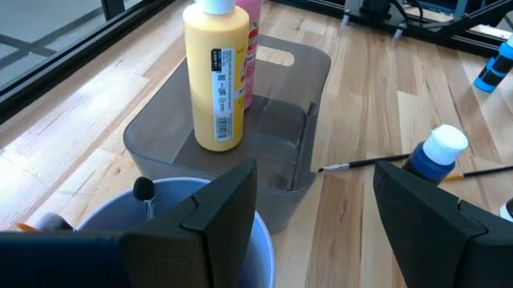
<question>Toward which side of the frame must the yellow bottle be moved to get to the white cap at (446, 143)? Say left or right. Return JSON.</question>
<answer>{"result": "right"}</answer>
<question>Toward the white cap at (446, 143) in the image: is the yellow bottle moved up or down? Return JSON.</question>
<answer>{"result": "down"}</answer>
